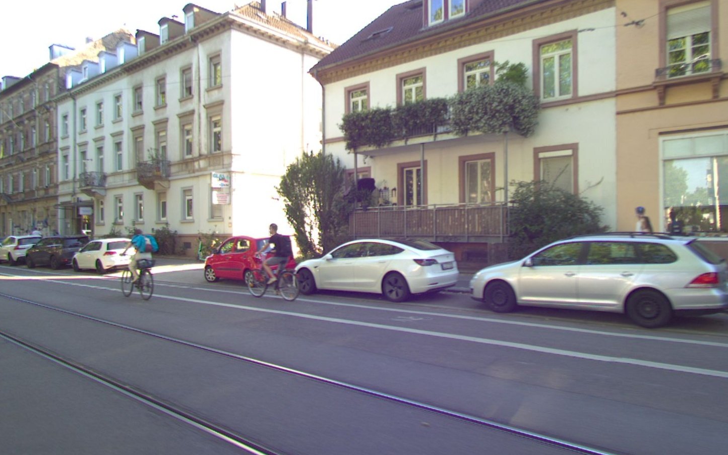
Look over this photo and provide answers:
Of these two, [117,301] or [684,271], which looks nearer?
[684,271]

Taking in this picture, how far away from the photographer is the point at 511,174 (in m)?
16.2

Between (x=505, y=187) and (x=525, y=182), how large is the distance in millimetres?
1204

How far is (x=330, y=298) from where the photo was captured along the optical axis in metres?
12.7

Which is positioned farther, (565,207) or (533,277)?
(565,207)

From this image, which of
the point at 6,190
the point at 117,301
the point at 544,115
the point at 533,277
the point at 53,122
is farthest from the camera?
the point at 6,190

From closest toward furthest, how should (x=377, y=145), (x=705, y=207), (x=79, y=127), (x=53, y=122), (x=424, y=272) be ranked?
(x=424, y=272), (x=705, y=207), (x=377, y=145), (x=79, y=127), (x=53, y=122)

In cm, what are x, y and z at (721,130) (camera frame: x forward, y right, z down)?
(1273, 906, -239)

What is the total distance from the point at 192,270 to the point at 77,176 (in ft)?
74.7

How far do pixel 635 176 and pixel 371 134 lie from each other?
8.46 metres

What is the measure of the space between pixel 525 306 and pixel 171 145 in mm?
25606

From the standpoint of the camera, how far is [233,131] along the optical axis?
85.0 ft

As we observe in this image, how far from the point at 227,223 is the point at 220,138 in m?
5.96

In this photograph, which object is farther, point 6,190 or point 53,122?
point 6,190

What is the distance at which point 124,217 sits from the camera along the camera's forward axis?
33864 mm

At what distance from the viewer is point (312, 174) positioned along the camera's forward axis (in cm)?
1998

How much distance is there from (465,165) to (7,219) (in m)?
50.7

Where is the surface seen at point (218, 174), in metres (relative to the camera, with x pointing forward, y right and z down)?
(26.38, -7.66, -2.68)

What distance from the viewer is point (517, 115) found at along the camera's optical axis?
1488 cm

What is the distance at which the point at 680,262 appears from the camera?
7913mm

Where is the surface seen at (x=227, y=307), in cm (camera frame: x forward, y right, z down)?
(1092, -297, 169)

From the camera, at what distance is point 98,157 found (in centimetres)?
3686

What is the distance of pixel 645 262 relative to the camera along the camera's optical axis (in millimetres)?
8116
